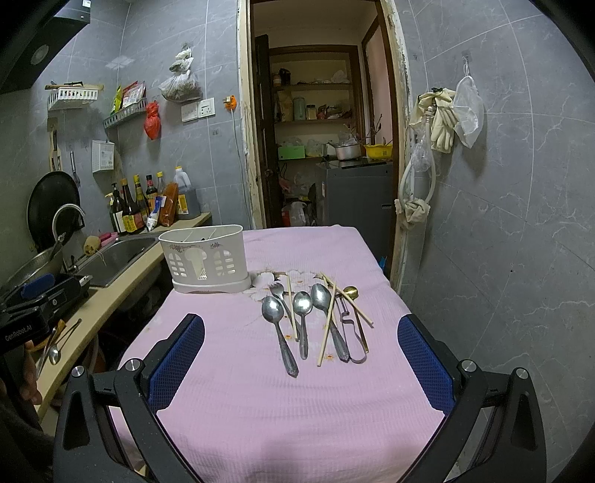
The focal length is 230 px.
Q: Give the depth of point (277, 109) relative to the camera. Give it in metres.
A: roughly 1.895 metres
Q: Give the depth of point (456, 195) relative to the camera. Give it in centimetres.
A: roughly 72.0 centimetres
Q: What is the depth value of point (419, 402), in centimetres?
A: roughly 20.5 centimetres
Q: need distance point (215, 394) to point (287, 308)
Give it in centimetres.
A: roughly 19.7 centimetres
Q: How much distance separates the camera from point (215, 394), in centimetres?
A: roughly 24.3 centimetres
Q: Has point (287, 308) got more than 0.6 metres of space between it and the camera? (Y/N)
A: N
